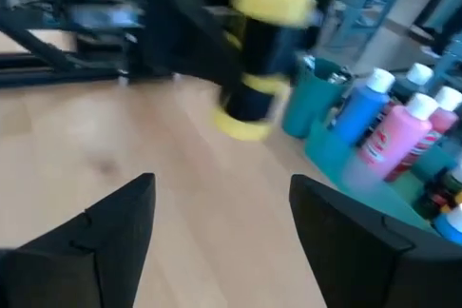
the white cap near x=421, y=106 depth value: 0.381 m
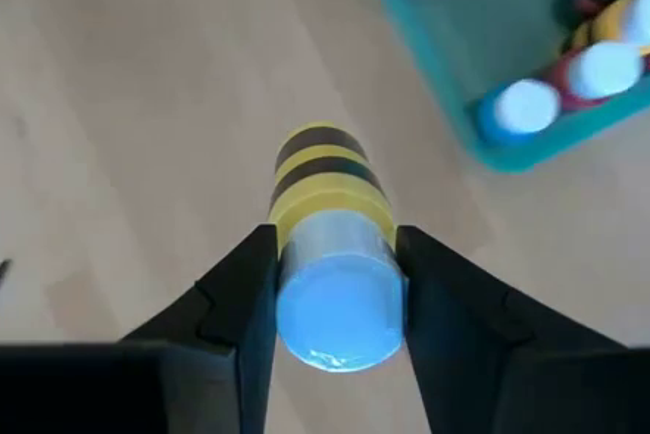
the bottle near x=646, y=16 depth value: 0.231 m
